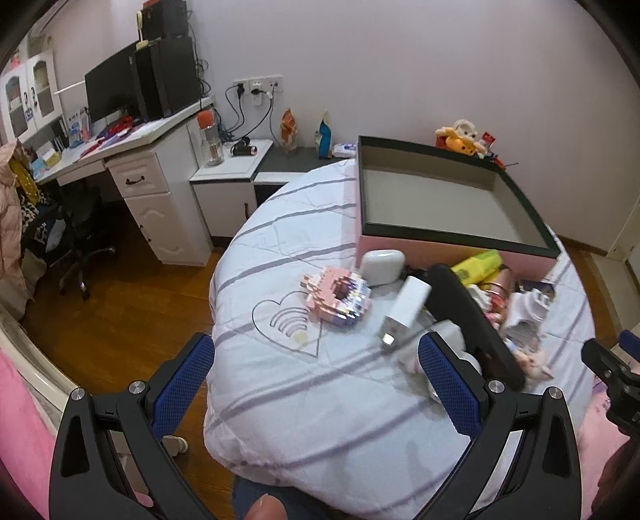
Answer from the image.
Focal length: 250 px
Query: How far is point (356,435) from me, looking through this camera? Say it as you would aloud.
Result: fifteen centimetres
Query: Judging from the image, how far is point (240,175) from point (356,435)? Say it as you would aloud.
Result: ninety-eight centimetres
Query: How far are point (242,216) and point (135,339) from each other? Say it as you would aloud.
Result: eighty centimetres
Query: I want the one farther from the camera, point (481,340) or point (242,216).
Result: point (242,216)
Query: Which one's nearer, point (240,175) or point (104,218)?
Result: point (240,175)
